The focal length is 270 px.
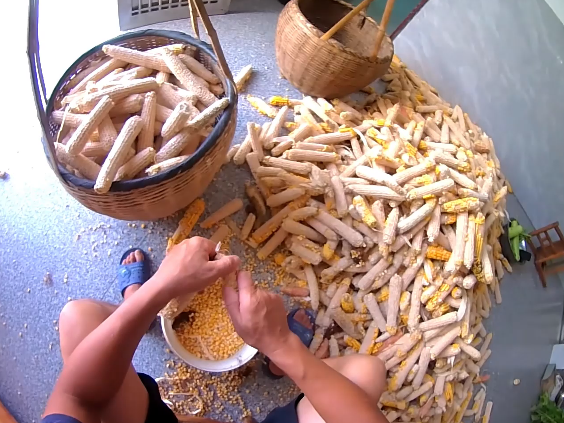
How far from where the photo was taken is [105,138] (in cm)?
46.2

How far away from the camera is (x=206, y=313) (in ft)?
2.261

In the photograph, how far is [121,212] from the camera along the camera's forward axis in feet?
1.733

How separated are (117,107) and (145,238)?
0.472 metres

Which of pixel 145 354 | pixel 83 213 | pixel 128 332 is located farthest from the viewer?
pixel 83 213

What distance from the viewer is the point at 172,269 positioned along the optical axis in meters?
0.332

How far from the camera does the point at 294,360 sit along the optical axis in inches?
14.22

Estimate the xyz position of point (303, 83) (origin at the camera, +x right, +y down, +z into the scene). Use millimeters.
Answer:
(86, -554, 1090)

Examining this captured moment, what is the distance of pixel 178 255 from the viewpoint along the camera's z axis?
0.356 m

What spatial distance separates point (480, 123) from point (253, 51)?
1.696 m

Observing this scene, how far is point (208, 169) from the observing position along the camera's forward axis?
0.598 metres

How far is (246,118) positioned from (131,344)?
0.977 metres

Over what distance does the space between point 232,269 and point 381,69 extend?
1010mm

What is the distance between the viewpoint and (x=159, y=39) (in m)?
0.649

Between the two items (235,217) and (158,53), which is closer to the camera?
(158,53)

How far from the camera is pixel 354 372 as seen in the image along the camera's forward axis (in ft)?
1.367

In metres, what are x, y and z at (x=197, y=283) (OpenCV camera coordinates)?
(-0.112, 0.094, 0.339)

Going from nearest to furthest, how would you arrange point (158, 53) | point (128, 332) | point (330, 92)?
point (128, 332) < point (158, 53) < point (330, 92)

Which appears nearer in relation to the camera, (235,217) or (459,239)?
(459,239)

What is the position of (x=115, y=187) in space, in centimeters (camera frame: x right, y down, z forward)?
(-31.5, -5.0, 44.6)

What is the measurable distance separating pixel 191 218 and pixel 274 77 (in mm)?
804

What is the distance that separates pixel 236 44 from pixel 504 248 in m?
2.117
